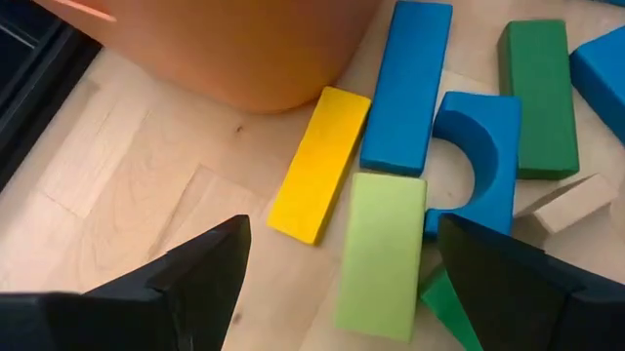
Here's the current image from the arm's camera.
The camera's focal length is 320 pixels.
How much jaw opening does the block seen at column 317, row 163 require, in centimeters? About 2.6 cm
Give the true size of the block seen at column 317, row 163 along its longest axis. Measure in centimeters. About 7.5 cm
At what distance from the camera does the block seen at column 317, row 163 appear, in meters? About 0.150 m
